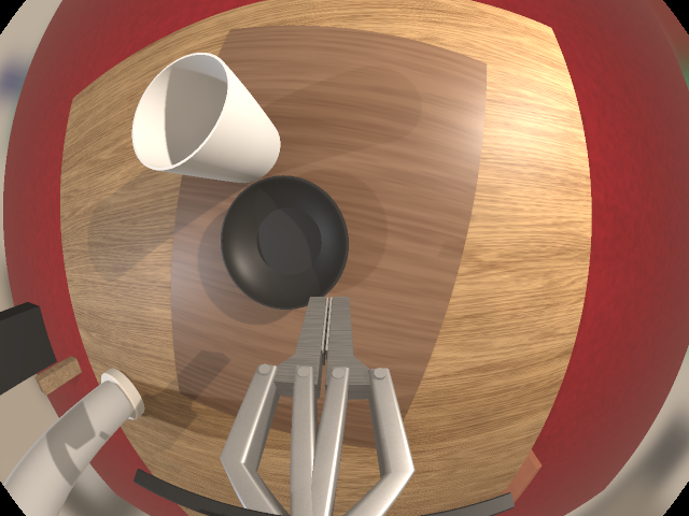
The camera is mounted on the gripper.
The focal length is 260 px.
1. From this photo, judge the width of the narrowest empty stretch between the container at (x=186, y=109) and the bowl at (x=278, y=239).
0.008 m
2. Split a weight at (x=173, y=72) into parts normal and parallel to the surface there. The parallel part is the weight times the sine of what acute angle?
89°
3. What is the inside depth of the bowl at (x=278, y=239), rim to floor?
0.023 m
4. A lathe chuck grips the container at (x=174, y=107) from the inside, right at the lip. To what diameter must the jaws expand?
0.068 m
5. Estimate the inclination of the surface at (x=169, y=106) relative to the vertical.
2°
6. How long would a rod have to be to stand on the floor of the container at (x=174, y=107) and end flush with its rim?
0.101 m
